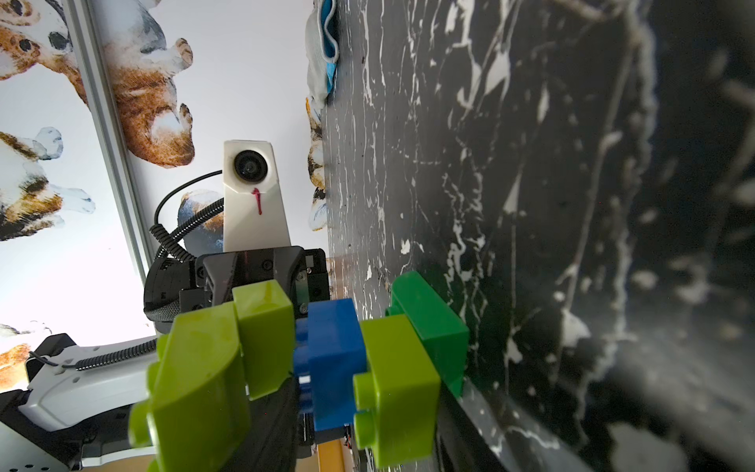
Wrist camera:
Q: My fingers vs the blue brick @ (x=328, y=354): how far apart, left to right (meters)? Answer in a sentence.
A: Taken left-right from the claw, the blue brick @ (x=328, y=354) is located 0.012m to the left.
